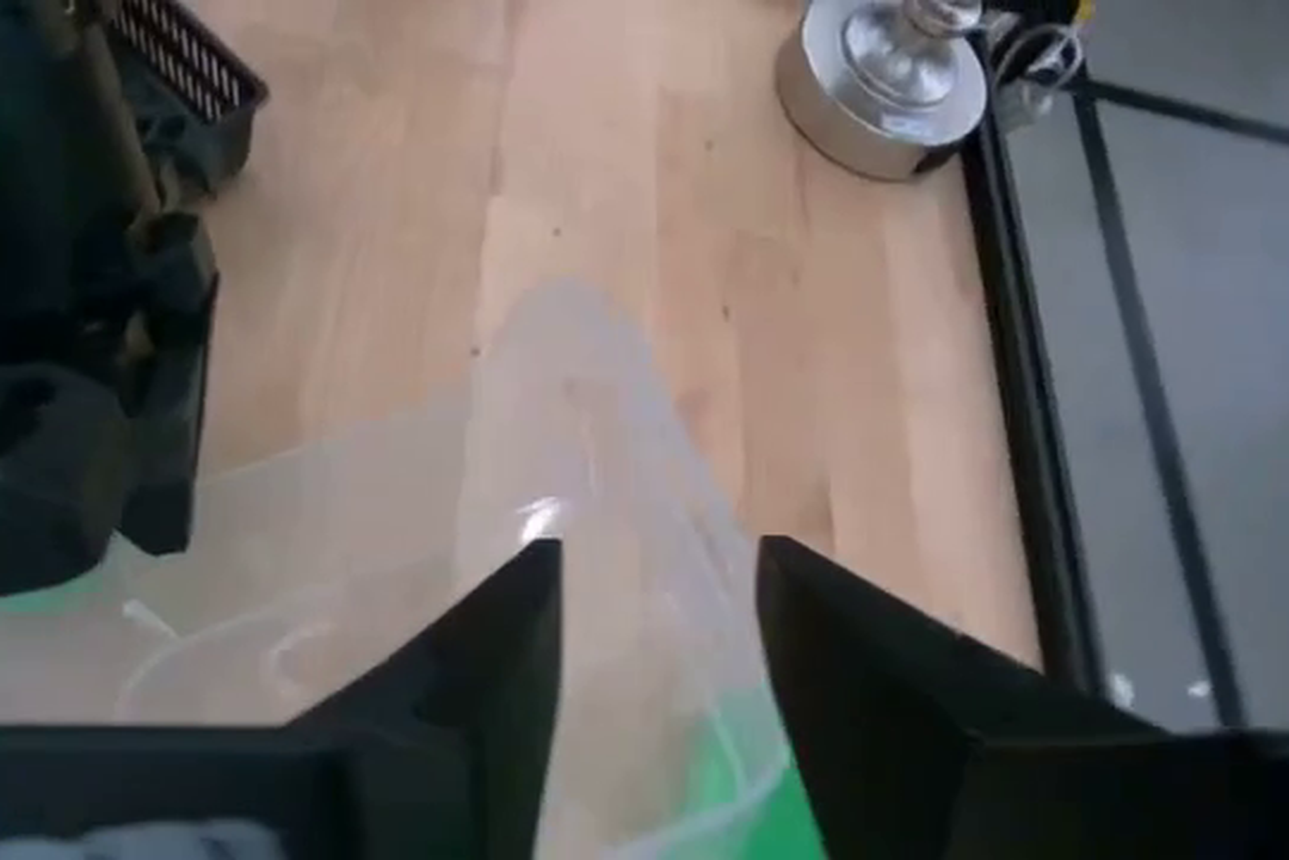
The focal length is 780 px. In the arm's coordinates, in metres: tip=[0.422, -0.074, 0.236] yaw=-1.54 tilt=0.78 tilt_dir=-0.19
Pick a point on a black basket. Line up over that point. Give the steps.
Black basket: at (194, 94)
Going straight down, the gripper lands at: (486, 692)
Offset right in the image ≈ -0.151 m
Offset up in the image ≈ 0.252 m
Image right, in the arm's axes = (cos(yaw), sin(yaw)) = (cos(-1.54), sin(-1.54)) = (0.031, -1.000)
Image up, in the arm's axes = (-sin(yaw), cos(yaw)) = (1.000, 0.031)
Move = offset right * image right + offset up * image up = -0.151 * (0.031, -1.000) + 0.252 * (1.000, 0.031) = (0.247, 0.159) m
Goal = tip + move = (0.422, -0.074) + (0.247, 0.159) = (0.669, 0.085) m
Distance to move = sqrt(0.247^2 + 0.159^2) = 0.294 m
Lined up already (within 0.02 m)? 0.294 >= 0.02, so no
